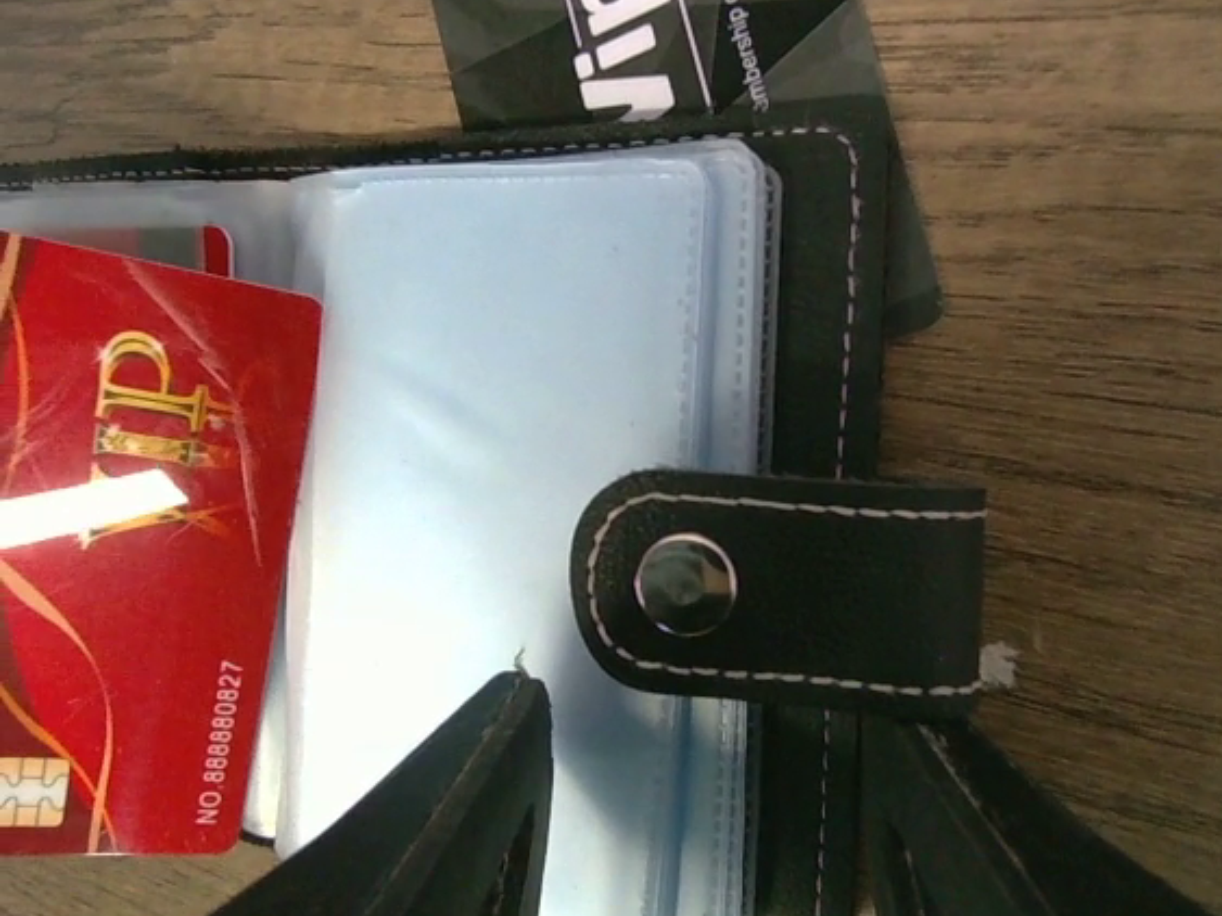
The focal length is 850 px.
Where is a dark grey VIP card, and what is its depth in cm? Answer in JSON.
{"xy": [580, 7], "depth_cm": 10.8}
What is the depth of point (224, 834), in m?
0.119
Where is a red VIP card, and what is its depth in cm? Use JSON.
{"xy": [157, 385], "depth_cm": 10.6}
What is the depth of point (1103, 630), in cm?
9.0
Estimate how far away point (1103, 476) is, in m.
0.089
